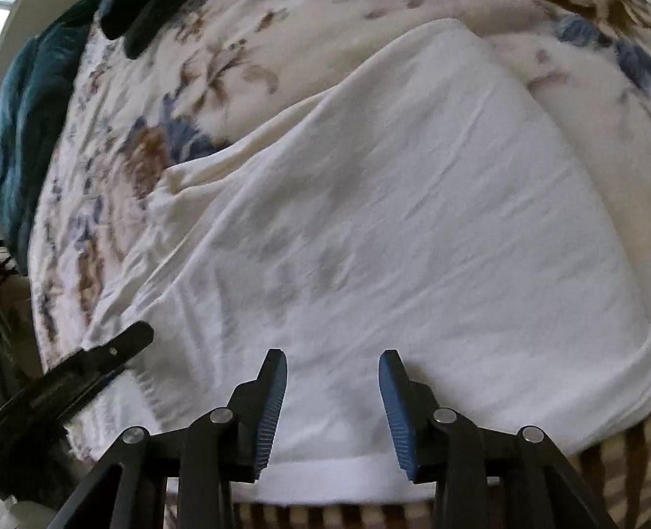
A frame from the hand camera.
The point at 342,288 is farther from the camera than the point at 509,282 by 36 millimeters.
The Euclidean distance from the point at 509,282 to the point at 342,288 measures 69 millimeters.
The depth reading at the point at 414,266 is 115 millimeters.
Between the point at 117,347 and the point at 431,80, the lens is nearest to the point at 431,80.
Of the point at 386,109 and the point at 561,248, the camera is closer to the point at 561,248.
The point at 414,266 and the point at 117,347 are 181 millimeters apart.
